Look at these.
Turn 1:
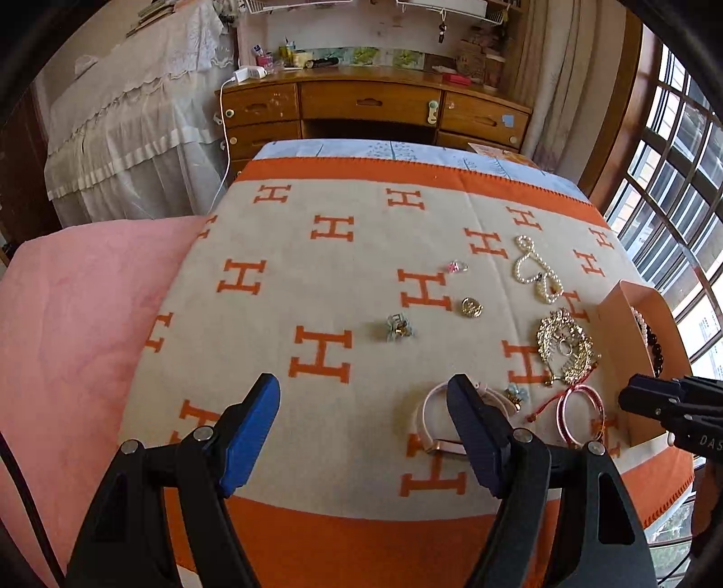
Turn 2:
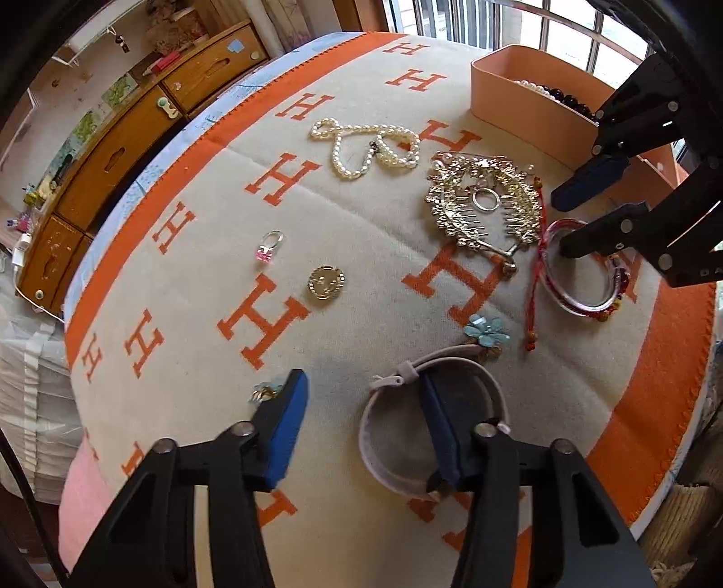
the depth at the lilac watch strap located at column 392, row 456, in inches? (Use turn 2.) 4.7
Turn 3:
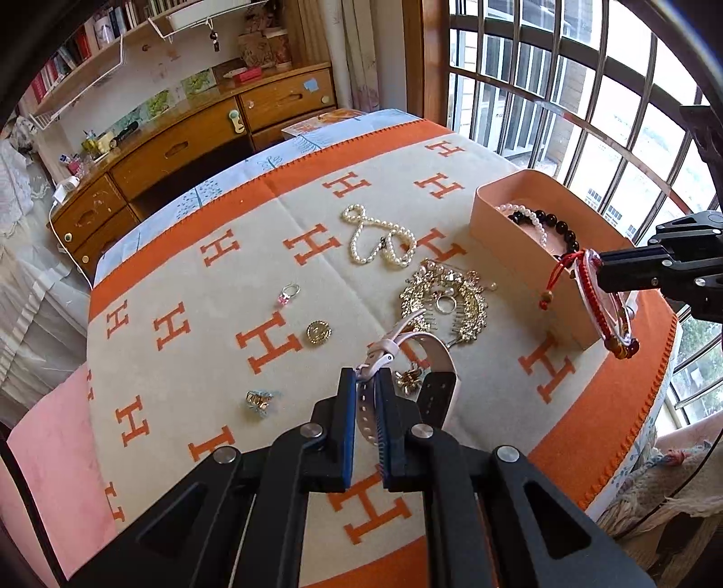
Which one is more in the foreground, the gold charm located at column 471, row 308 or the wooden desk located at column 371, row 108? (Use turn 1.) gold charm
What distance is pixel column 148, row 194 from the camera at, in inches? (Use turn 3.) 28.5
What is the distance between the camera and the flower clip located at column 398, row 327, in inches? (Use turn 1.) 8.5
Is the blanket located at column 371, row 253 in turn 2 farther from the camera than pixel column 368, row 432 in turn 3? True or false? true
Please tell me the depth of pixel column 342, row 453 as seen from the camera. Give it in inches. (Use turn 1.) 6.6
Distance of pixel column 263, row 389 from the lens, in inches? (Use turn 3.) 7.9
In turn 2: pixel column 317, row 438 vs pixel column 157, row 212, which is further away pixel column 157, row 212
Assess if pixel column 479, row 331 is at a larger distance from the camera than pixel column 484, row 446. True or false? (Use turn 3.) true
